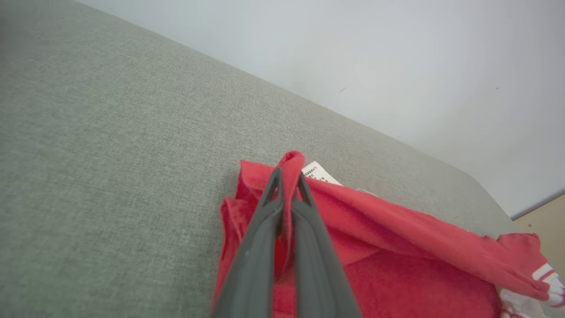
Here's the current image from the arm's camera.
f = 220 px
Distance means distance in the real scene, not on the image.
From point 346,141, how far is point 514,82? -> 616 mm.
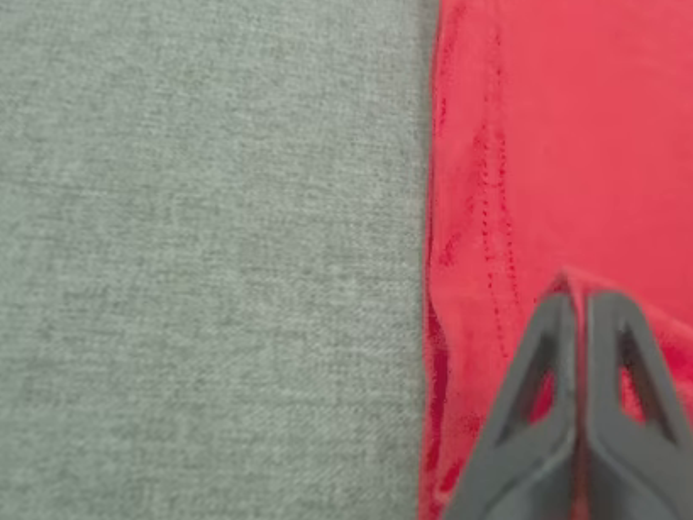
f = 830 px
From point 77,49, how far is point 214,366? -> 88 mm.
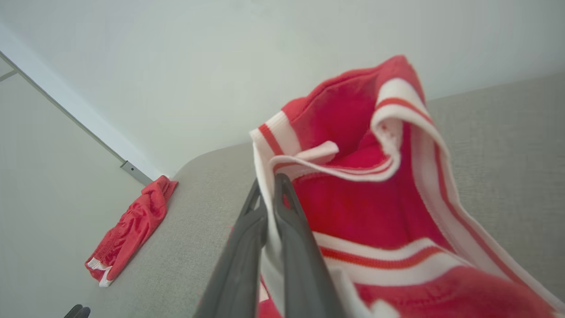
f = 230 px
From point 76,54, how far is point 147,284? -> 820 mm.
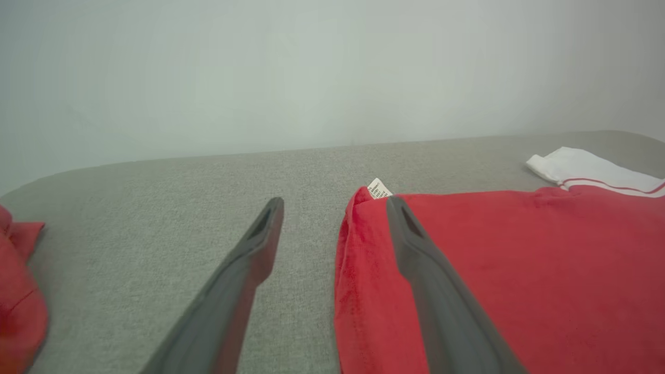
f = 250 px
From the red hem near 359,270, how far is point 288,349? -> 67 mm.
